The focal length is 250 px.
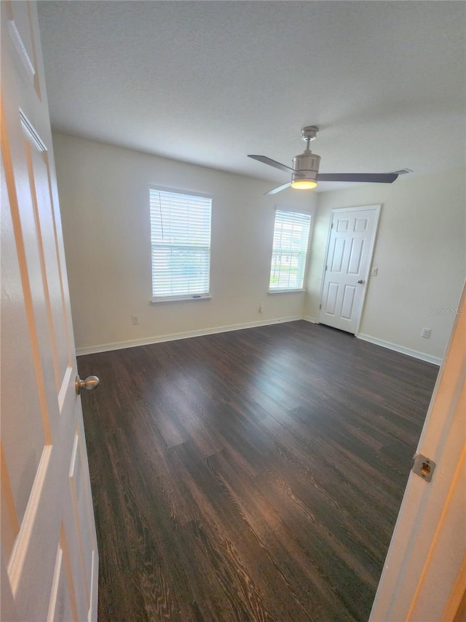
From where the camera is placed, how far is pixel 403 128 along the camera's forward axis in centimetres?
218

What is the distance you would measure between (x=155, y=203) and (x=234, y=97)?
5.74 ft

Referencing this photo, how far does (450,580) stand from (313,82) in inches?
92.8

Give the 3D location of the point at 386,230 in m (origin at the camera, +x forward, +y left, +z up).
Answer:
(3.87, -2.36, 1.24)

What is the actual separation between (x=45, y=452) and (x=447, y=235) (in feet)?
14.5

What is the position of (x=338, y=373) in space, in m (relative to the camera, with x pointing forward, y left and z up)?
(3.07, -1.28, -0.76)

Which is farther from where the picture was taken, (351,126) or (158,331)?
(158,331)

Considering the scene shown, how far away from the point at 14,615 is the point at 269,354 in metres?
3.33

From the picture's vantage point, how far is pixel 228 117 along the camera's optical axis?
2.13 m

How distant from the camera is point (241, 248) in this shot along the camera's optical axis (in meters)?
4.14

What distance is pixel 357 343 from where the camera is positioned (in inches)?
161

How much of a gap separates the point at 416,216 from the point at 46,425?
4532 mm

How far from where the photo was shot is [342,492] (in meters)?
1.58

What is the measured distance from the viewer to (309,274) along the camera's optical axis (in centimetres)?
514

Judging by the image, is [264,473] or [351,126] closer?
[264,473]

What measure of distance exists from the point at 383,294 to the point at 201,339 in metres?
2.96

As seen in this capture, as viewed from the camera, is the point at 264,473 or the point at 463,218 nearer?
the point at 264,473

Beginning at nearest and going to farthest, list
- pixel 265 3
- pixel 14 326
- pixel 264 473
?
pixel 14 326
pixel 265 3
pixel 264 473

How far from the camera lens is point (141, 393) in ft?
8.02

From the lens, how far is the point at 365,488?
1615 millimetres

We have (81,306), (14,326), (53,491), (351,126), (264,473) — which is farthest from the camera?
(81,306)

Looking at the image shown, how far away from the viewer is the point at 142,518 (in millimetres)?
1361

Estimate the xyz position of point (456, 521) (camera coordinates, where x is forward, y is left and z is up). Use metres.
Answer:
(0.54, -0.48, -0.45)
